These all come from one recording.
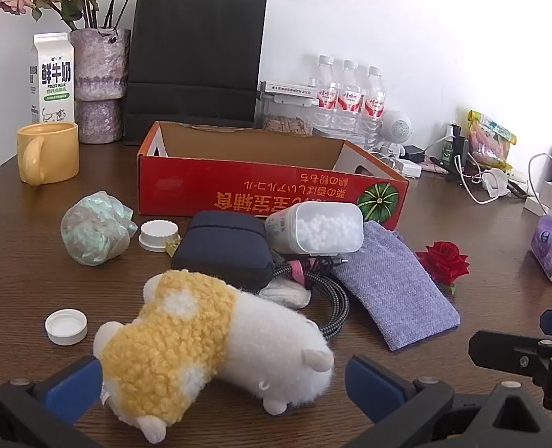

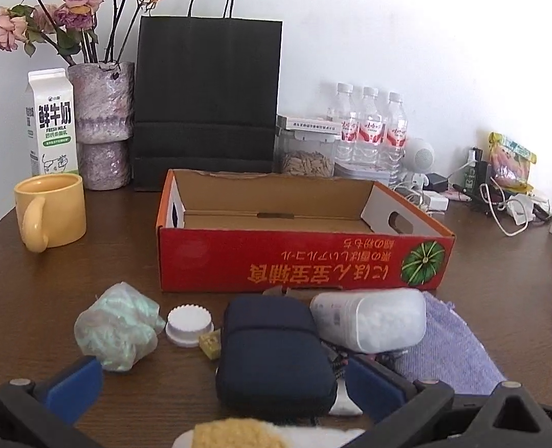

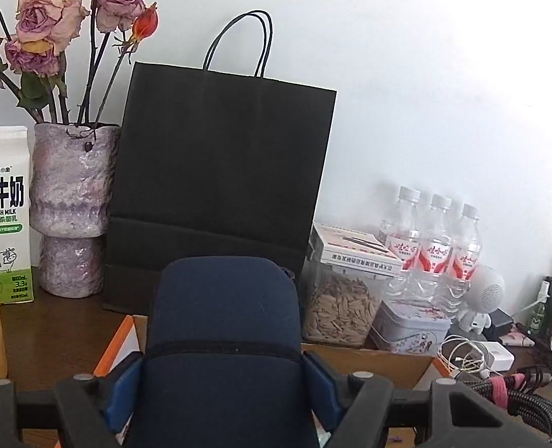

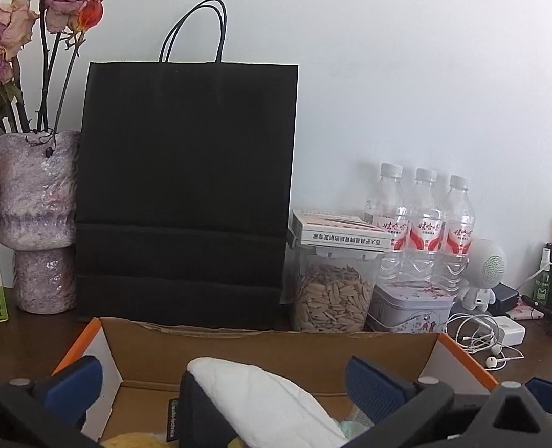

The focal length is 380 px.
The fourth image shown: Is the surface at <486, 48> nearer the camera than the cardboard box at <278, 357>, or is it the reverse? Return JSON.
{"result": "cardboard box at <278, 357>"}

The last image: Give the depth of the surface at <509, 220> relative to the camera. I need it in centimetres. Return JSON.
{"result_cm": 62.5}

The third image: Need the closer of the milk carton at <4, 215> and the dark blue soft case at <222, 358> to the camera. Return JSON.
{"result": "dark blue soft case"}

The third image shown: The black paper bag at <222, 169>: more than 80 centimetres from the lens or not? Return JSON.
{"result": false}

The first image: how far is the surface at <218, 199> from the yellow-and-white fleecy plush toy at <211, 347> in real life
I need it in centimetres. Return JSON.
{"result_cm": 25.6}

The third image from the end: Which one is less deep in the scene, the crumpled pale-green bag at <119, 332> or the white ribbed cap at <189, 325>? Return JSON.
{"result": "crumpled pale-green bag"}

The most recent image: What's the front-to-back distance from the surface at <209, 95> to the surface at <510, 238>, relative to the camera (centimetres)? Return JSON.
{"result_cm": 21.0}

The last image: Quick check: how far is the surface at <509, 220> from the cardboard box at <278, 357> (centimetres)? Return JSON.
{"result_cm": 54.8}

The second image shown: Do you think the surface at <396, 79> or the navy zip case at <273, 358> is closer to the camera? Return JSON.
{"result": "navy zip case at <273, 358>"}

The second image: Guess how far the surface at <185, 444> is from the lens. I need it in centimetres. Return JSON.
{"result_cm": 15.5}

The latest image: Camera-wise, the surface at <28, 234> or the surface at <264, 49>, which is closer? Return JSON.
{"result": "surface at <28, 234>"}

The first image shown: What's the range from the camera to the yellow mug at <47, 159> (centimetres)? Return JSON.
{"result_cm": 46.0}

